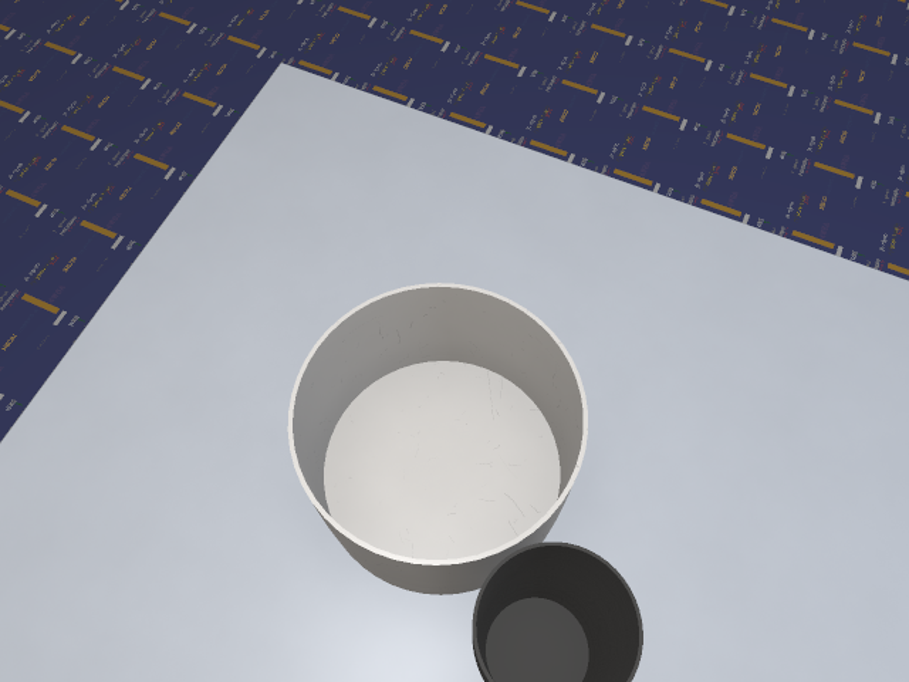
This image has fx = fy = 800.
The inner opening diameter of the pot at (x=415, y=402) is 15.6 cm.
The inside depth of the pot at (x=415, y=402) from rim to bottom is 9.9 cm.
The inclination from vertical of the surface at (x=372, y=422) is 90 deg.
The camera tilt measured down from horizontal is 64 deg.
